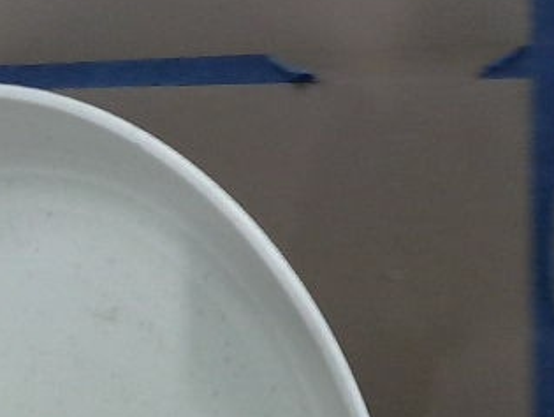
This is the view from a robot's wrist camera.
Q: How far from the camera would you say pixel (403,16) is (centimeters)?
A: 25.0 cm.
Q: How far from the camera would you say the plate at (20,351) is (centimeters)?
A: 21.6 cm.
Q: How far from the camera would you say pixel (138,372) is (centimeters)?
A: 20.2 cm.
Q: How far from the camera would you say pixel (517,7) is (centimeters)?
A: 23.5 cm.
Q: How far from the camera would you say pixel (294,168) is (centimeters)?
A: 26.6 cm.
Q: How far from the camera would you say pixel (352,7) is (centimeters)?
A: 25.8 cm.
